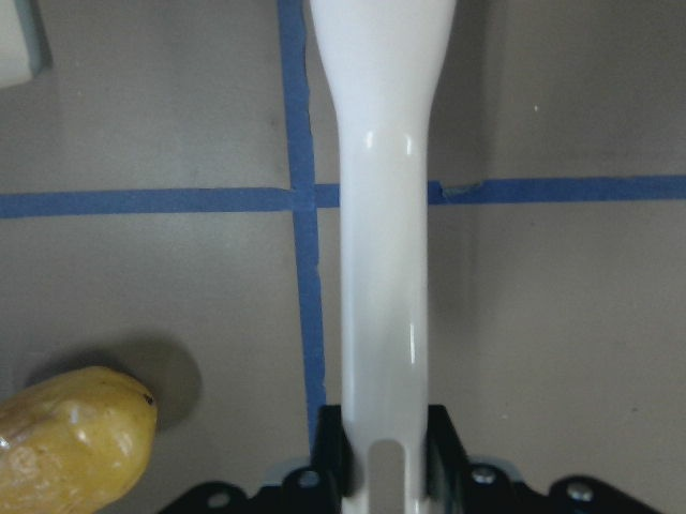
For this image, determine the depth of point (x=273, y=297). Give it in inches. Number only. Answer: 8.5
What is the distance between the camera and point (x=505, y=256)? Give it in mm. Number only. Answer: 206
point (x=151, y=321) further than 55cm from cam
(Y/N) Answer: N
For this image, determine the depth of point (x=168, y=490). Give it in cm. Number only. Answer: 26.4
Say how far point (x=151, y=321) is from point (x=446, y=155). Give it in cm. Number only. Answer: 14.7
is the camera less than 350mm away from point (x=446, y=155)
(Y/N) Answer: Y
